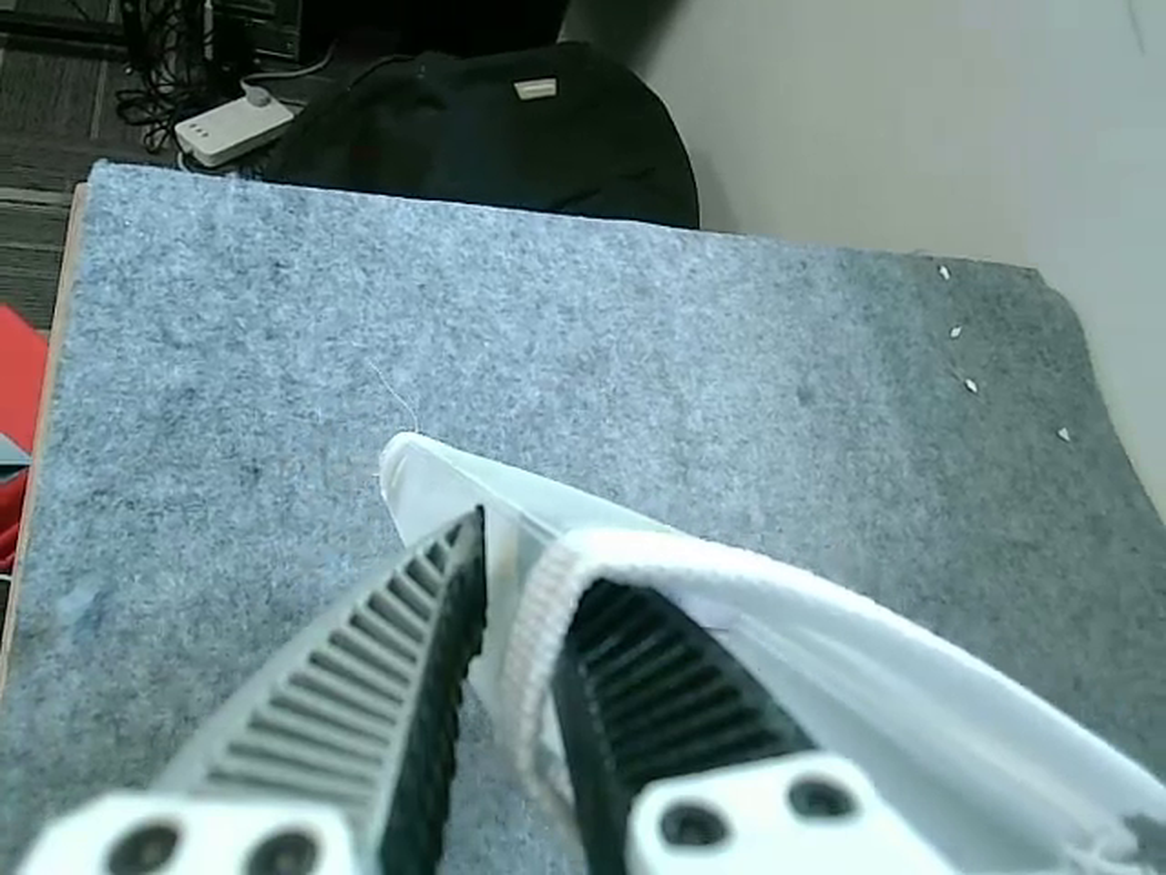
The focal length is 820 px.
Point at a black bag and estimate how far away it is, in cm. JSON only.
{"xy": [494, 137], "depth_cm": 89.0}
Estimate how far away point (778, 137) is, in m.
0.988
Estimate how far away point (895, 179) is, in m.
0.798
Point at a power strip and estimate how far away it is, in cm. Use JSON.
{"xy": [234, 124], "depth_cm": 145.7}
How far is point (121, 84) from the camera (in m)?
1.556
